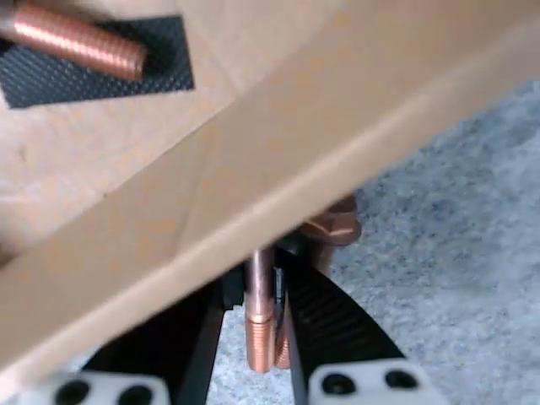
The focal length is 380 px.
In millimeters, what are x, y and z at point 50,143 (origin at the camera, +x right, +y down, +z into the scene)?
(-62, -16, 114)

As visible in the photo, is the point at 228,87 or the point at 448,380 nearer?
the point at 228,87

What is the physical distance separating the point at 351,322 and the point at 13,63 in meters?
0.11

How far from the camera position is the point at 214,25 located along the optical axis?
0.10 m

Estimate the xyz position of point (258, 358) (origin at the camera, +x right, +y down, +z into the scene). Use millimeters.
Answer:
(0, 53, 126)

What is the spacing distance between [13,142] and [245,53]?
73mm

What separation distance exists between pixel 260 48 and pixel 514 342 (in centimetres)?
14.0

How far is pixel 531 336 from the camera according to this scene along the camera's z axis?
14.2 centimetres

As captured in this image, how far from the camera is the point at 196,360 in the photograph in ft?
0.29

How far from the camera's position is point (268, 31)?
0.329 ft

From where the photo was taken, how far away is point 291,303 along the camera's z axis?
10.2 centimetres

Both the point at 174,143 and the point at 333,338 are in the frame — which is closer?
the point at 333,338

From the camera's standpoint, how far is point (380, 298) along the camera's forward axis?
0.14 meters

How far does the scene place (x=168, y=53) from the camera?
0.336 ft

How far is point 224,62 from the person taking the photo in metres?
0.10

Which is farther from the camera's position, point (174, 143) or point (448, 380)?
point (448, 380)

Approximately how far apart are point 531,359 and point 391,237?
8.3 cm

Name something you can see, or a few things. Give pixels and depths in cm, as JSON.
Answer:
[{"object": "bare bolt", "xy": [259, 337], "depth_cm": 12.1}]
